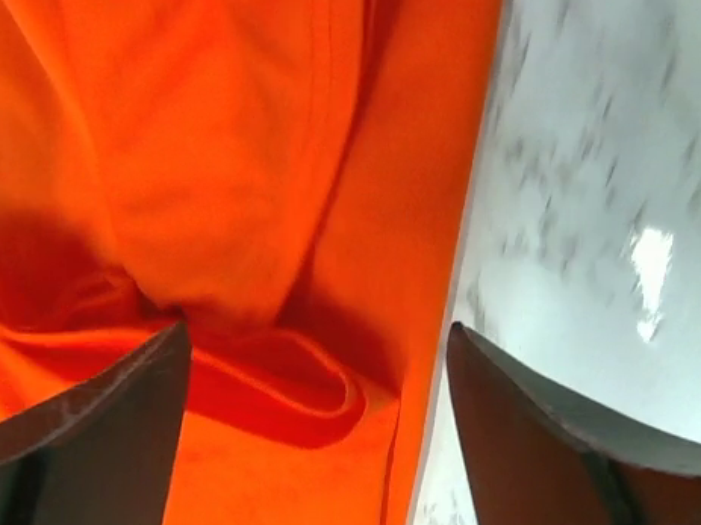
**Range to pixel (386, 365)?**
20.5 cm.

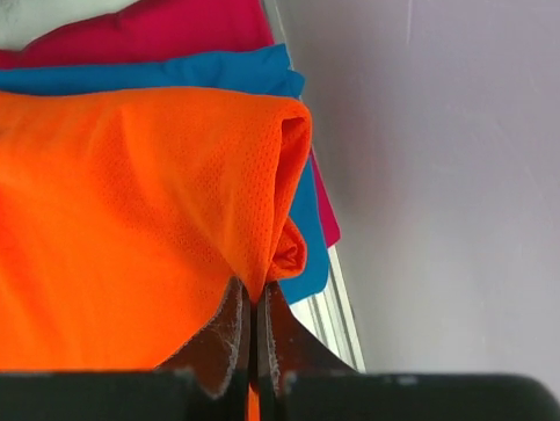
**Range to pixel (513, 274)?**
26.5 cm.

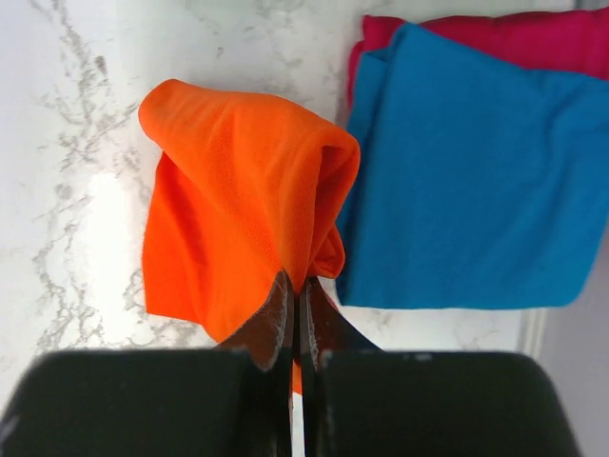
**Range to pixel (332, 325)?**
9.2 cm.

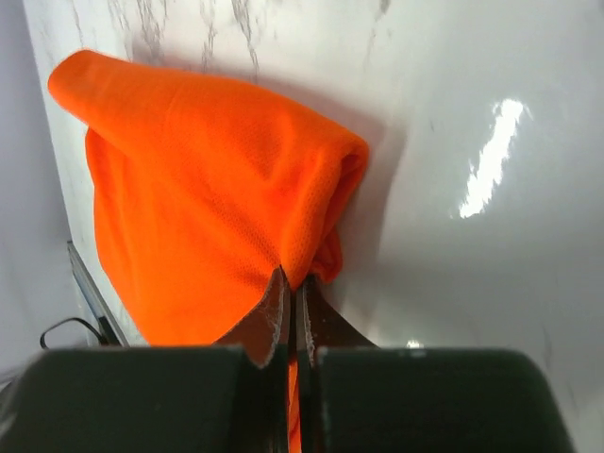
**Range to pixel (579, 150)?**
7.8 cm.

